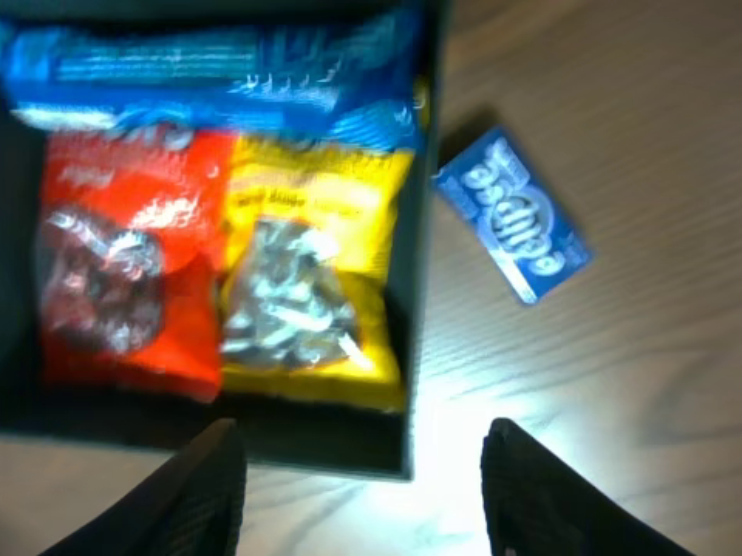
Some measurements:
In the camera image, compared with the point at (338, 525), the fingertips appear higher.
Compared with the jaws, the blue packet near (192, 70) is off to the left.
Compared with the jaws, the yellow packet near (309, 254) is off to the left.
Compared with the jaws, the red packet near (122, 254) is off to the left.
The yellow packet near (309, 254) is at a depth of 23 centimeters.
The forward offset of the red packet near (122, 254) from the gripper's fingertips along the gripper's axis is 14 centimeters.
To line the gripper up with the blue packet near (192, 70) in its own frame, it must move 6 centimeters up.
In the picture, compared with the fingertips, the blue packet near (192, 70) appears higher.
